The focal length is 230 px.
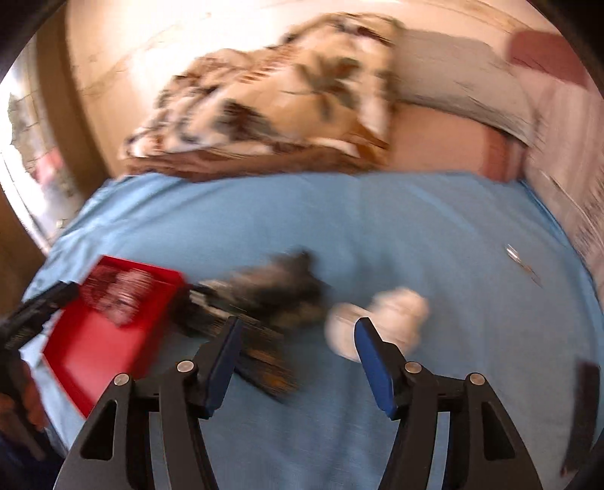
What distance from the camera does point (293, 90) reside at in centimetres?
35.1

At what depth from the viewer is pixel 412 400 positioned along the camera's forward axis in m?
0.057

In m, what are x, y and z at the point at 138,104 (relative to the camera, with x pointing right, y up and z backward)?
(-0.746, 0.729, -0.700)

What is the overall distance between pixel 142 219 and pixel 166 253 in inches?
7.09

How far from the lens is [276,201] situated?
40.7 cm

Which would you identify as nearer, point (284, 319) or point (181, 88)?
point (284, 319)

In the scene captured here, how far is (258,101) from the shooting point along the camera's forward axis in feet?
1.216

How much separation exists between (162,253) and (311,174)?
33.3 centimetres

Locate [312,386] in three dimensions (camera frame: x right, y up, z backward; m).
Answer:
(0.013, -0.118, -0.192)

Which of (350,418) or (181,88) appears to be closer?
(350,418)

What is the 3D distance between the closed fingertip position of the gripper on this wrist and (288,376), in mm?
90

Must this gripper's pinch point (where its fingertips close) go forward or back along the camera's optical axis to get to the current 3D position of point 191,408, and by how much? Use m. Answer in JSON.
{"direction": "back", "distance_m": 0.071}

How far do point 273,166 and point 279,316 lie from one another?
36.6cm

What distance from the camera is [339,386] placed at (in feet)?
0.617

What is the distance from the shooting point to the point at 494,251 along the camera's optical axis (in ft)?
0.826

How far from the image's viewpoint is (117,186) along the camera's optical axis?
559 mm

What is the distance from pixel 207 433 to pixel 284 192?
39.8cm

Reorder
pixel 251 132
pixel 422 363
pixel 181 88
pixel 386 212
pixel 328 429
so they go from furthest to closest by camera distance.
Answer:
pixel 181 88 → pixel 251 132 → pixel 386 212 → pixel 422 363 → pixel 328 429

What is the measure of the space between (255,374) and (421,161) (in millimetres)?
512

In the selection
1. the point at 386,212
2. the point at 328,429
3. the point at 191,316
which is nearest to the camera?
the point at 328,429

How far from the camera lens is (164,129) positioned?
470 mm

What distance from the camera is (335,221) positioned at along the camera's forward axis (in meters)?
0.345

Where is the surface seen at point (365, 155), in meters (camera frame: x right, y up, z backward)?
(0.139, 0.216, -0.430)

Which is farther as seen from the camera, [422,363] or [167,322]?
[167,322]

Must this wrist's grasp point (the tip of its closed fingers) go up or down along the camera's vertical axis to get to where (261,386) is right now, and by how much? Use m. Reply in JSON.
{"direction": "down", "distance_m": 0.073}

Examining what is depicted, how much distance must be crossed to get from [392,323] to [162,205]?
1.731 feet

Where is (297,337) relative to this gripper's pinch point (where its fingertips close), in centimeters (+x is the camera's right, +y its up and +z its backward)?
(-0.2, -4.4, -10.2)
